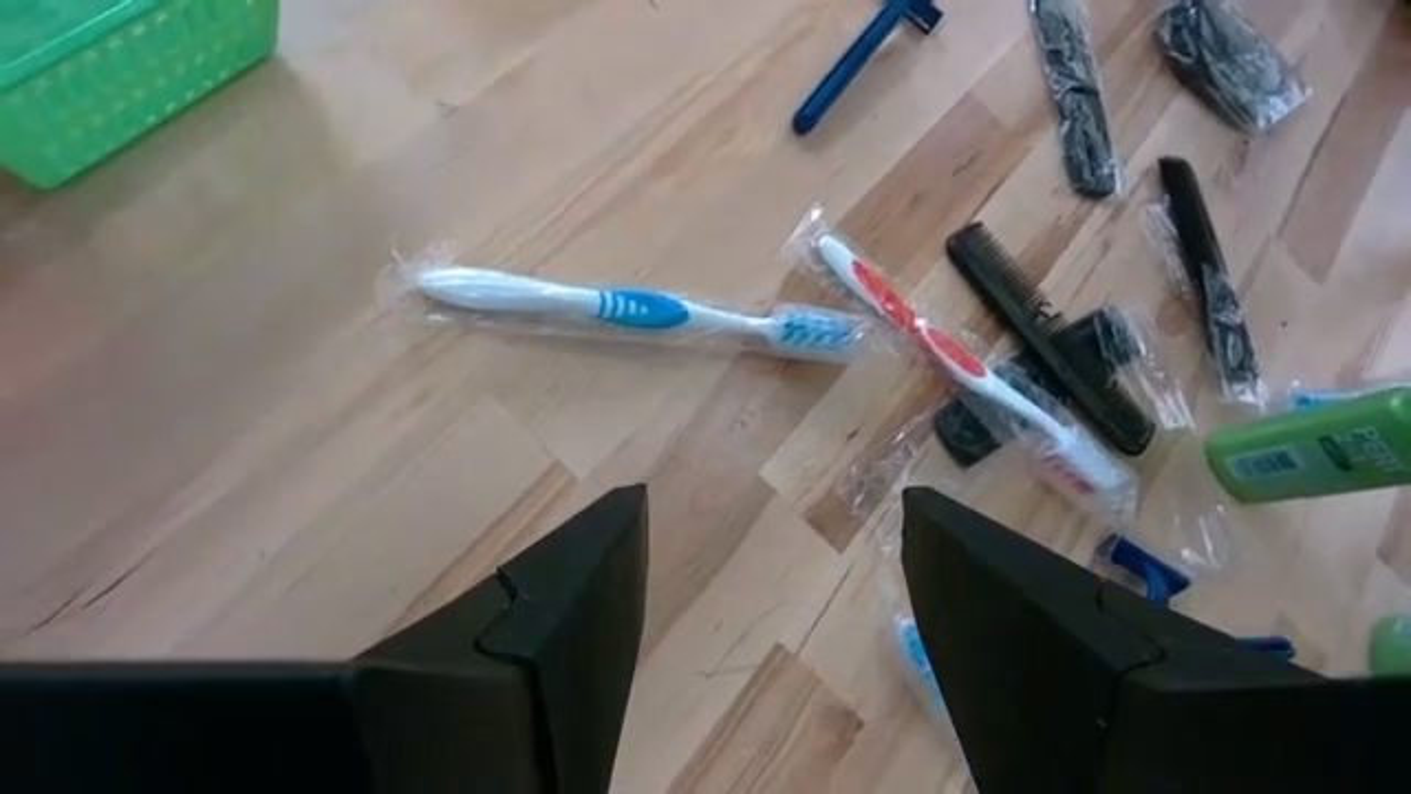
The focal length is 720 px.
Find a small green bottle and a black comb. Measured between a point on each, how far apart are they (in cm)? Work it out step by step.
Small green bottle: at (1326, 451), depth ≈ 29.3 cm
Black comb: at (1085, 382), depth ≈ 31.9 cm
Offset across the image ≈ 9.2 cm
Depth offset = 31.9 - 29.3 = 2.6 cm
Total distance = √(offset across the image² + depth offset²) = √(9.2² + 2.6²) = 9.6 cm
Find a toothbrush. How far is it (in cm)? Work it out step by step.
Location: (805, 331)
Edges: (418, 287), (865, 339)
Span in the image = √((865 - 418)² + (339 - 287)²) = 450 px
Real span ≈ 16.3 cm
Distance = focal length · real span / span in the image = 720 · 16.3 / 450 = 26.1 cm
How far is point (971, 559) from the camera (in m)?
0.08
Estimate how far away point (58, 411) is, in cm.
20.6
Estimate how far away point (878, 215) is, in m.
0.32
